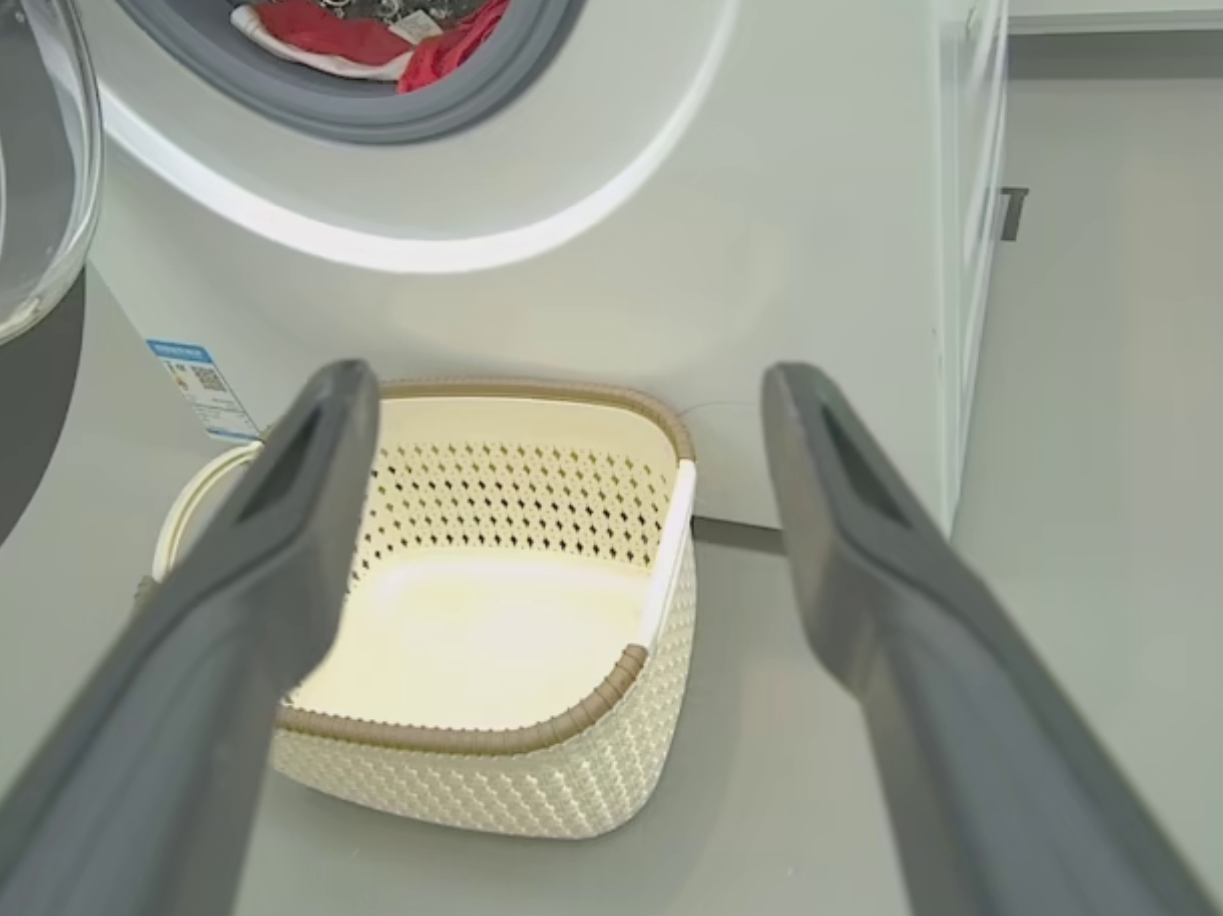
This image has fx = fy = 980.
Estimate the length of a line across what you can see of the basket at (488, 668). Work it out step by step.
Physical size: about 23.6 cm
Edges: (452, 825), (555, 386)
Size in the image = sqrt((555 - 452)^2 + (825 - 386)^2) = 451 px
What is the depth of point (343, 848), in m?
0.513
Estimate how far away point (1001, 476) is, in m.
0.592
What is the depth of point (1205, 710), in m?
0.452
